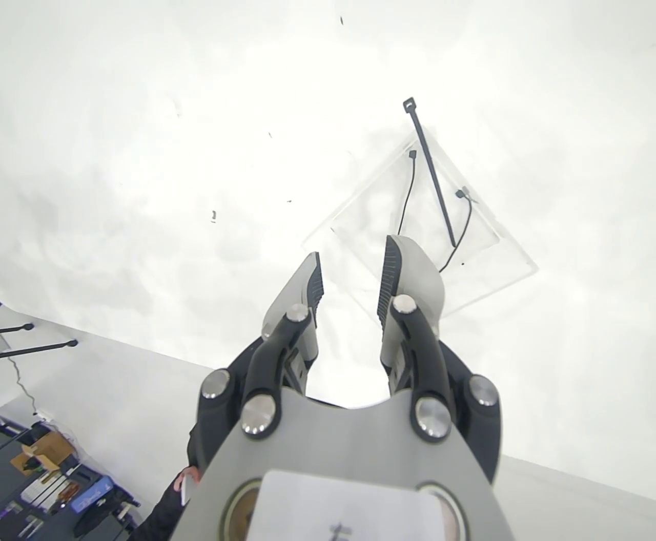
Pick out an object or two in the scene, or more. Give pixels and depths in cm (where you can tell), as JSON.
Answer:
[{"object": "black zip tie", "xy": [433, 174]}, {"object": "white table", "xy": [128, 153], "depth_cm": 20.0}, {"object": "clear tray", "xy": [512, 256]}]

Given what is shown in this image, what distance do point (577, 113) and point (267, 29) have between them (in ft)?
0.591

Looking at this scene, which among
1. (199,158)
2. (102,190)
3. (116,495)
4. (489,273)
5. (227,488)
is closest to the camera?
(227,488)

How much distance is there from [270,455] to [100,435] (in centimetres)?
418.4

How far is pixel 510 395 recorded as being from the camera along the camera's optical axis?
0.644ft

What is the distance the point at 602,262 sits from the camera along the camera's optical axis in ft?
0.461

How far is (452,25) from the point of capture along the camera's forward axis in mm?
117

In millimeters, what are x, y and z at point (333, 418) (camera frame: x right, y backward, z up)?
(-3, -56, -40)

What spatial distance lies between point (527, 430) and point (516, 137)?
0.247m

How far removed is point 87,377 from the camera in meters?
2.057

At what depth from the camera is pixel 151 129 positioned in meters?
0.186

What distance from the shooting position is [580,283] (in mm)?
148

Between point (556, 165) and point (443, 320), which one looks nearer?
point (556, 165)

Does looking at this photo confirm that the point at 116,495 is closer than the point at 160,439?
No

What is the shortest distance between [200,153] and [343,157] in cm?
11.9

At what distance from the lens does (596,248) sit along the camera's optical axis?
0.139 meters

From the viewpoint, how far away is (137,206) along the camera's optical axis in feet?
0.729

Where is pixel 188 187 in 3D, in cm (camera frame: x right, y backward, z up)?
(-13.8, -19.8, 5.7)
